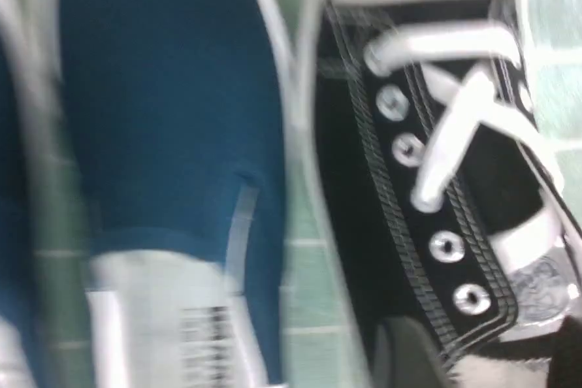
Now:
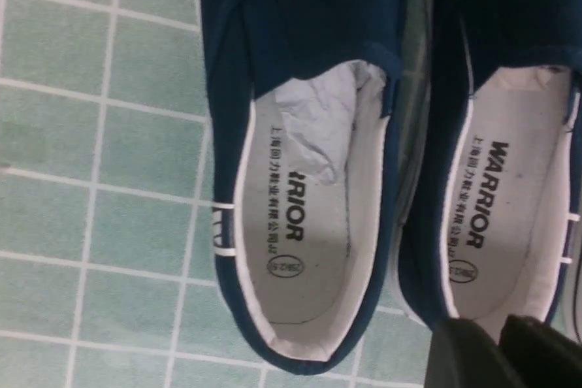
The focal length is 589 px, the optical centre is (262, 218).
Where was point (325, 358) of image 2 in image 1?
out of view
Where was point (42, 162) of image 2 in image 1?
out of view
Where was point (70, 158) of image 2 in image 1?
out of view
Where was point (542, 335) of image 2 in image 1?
on the gripper
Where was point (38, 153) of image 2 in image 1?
out of view
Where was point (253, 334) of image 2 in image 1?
out of view
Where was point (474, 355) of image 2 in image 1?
on the gripper
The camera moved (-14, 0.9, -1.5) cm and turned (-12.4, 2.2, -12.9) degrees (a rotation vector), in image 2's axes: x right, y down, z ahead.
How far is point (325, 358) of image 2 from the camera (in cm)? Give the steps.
In image 1: out of view, so can't triangulate
Depth by eye: about 22.2 cm
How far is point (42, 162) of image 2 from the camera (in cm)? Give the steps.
In image 1: out of view, so can't triangulate
Depth by eye: about 27.9 cm
